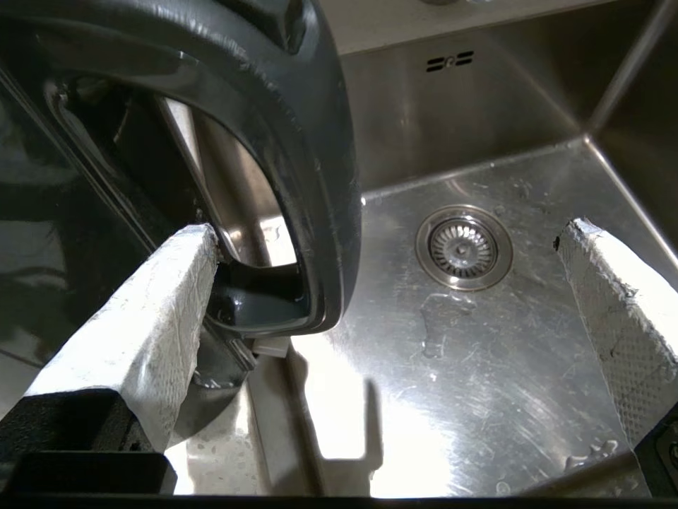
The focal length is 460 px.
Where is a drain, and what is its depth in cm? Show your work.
Pixel: (465, 256)
Endpoints: (416, 248), (510, 248)
Apparent size = 510 - 416 = 94 px
Physical size: about 11.7 cm
Distance from the camera = focal length * physical size / apparent size = 460 * 11.7 / 94 = 57.3 cm
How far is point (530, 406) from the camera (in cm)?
47.9
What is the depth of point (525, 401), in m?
0.483
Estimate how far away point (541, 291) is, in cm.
54.0
